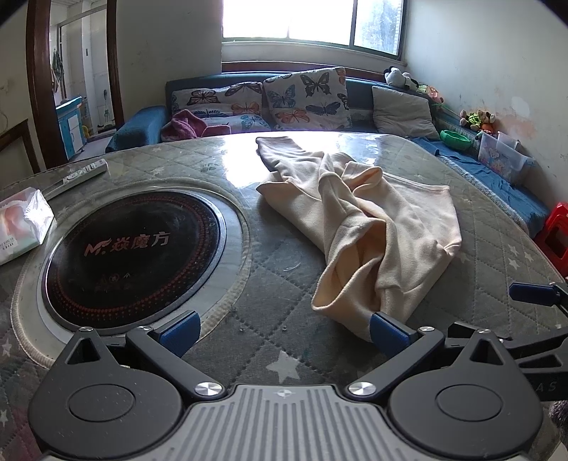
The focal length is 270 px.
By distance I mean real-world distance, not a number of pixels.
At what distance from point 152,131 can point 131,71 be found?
81.4cm

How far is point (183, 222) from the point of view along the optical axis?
0.292 metres

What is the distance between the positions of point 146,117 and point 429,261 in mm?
1500

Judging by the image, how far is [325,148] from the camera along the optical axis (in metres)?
0.484

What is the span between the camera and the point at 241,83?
1.518 metres

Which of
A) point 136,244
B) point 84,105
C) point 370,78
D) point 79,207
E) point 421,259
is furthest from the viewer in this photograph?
point 84,105

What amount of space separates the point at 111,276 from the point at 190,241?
0.094 metres

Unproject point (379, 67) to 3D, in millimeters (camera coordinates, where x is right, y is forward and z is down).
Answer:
(1032, 2258, -2009)

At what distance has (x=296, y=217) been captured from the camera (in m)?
0.277

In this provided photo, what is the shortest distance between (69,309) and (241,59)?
99.85 inches

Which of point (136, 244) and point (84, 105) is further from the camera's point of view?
point (84, 105)

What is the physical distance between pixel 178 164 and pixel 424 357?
0.440m

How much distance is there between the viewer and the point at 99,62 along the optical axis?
2.378 m

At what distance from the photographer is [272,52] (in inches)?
77.81

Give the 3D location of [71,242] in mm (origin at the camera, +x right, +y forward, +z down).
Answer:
(-274, 255, -9)

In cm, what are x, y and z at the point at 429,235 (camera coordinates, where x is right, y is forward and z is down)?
(15.2, 25.1, -1.5)

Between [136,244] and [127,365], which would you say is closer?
[127,365]

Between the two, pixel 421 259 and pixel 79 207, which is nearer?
pixel 421 259

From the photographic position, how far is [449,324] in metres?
0.195

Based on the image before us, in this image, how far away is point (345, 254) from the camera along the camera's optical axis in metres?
0.202

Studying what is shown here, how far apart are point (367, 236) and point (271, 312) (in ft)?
0.330

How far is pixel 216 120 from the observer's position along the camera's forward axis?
4.619ft

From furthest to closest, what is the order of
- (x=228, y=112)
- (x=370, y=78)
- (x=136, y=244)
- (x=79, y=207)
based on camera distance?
(x=370, y=78) > (x=228, y=112) > (x=79, y=207) > (x=136, y=244)
